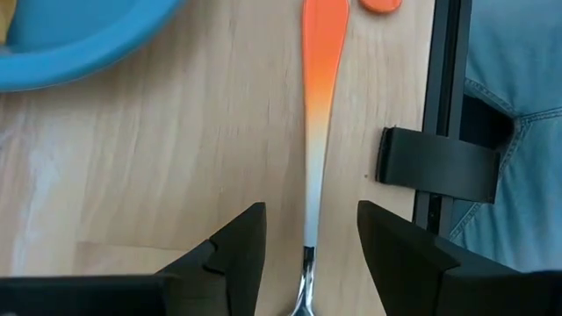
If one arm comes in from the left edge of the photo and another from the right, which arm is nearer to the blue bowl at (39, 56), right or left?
left
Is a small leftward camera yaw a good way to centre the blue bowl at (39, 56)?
yes
